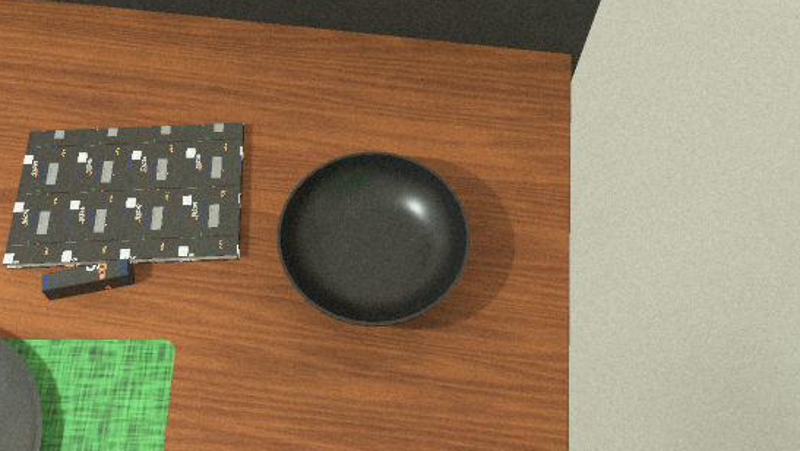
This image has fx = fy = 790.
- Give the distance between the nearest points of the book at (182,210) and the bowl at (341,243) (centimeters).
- 4.9 centimeters
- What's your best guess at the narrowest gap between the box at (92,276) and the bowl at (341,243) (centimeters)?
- 14.0 centimeters
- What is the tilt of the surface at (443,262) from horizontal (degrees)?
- 42°
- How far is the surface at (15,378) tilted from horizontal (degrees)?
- 25°
